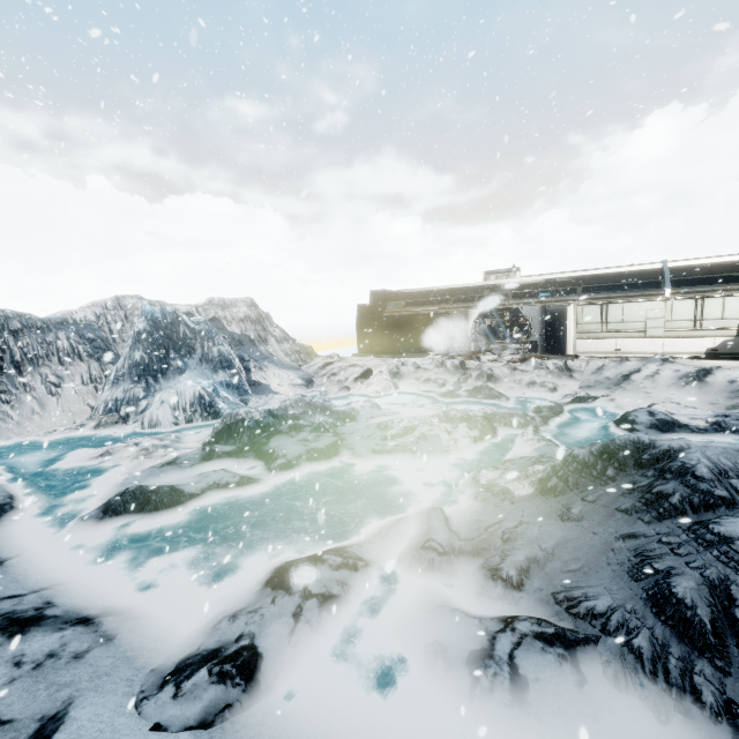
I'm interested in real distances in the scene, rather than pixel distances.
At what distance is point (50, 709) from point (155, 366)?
1679cm

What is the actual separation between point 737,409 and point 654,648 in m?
12.0

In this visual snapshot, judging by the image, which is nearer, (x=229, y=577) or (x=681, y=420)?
(x=229, y=577)

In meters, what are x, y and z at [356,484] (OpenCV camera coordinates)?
(-0.33, 2.83, 9.09)

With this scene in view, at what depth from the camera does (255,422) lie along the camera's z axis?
11.6 meters

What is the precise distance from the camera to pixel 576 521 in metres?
5.86

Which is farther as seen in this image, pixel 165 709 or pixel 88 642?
pixel 88 642

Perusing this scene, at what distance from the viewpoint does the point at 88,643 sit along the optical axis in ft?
14.8

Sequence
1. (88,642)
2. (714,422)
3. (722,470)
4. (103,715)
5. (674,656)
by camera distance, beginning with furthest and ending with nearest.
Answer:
(714,422), (722,470), (88,642), (674,656), (103,715)

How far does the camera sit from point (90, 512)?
8000 mm

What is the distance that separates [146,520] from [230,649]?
450cm

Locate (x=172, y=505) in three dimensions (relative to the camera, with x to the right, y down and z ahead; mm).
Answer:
(-4252, 2930, 7980)

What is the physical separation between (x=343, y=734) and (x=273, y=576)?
2.32 meters

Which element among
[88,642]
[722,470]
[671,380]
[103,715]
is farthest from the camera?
[671,380]

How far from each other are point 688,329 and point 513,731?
19.5 metres

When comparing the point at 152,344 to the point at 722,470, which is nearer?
the point at 722,470

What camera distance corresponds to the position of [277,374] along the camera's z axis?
2161cm

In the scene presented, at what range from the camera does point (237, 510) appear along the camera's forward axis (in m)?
8.29

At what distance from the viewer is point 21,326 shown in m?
17.7

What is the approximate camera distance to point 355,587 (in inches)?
212

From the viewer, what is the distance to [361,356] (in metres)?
26.7

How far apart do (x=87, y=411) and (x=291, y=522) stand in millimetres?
14415

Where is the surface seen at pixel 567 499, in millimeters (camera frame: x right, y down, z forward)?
(3454, 2266, 6445)
